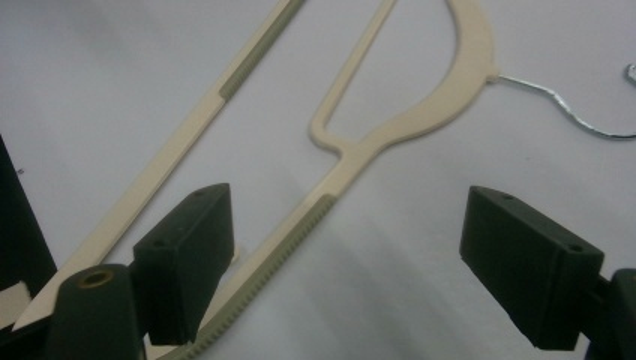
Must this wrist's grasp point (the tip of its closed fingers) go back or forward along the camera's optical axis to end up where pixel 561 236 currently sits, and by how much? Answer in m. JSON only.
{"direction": "back", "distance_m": 0.044}

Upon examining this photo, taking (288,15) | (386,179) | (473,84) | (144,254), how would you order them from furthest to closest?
(288,15)
(473,84)
(386,179)
(144,254)

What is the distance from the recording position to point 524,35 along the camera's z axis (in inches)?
7.41

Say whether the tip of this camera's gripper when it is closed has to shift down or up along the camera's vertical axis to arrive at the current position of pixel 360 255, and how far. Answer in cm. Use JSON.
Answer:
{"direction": "down", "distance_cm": 2.5}

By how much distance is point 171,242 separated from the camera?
0.215 feet

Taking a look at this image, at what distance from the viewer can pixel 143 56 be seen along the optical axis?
0.19 meters

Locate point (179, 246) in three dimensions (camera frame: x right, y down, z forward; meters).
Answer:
(-0.028, 0.013, 0.065)

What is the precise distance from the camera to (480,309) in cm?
12.5

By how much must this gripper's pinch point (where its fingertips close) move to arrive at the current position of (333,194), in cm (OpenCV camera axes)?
(-0.2, 0.0, 3.2)

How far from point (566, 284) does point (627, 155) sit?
5.26 inches

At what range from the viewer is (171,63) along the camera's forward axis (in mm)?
183

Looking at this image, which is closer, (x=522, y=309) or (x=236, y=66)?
(x=522, y=309)

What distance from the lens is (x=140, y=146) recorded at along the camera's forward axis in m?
0.16

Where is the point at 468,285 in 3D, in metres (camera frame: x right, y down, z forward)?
(0.060, 0.042, 0.129)

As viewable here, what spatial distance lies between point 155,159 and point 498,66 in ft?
0.61

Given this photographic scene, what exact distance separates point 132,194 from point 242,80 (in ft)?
0.26

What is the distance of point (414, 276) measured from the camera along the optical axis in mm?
131

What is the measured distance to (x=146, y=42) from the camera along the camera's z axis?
191 millimetres

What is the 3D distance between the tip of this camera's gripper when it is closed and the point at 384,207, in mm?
38

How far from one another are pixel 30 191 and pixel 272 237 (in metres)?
0.12

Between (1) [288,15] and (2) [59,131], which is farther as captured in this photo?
(1) [288,15]

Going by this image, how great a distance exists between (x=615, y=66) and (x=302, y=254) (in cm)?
19.7

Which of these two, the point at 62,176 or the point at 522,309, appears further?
the point at 62,176

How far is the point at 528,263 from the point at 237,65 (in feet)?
0.53

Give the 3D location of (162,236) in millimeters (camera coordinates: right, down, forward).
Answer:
(-32, 12, 68)

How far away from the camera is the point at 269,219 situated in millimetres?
142

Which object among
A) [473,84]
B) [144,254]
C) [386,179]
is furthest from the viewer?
[473,84]
